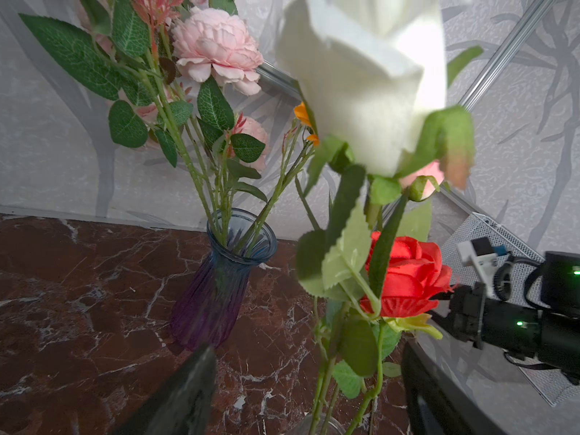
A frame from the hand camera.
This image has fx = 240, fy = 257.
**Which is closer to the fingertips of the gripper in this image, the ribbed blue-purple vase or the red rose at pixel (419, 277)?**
the red rose

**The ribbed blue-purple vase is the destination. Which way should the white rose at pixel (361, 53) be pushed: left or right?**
left

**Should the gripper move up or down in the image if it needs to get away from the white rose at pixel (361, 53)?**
down

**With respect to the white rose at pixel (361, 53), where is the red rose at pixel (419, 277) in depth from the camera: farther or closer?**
farther

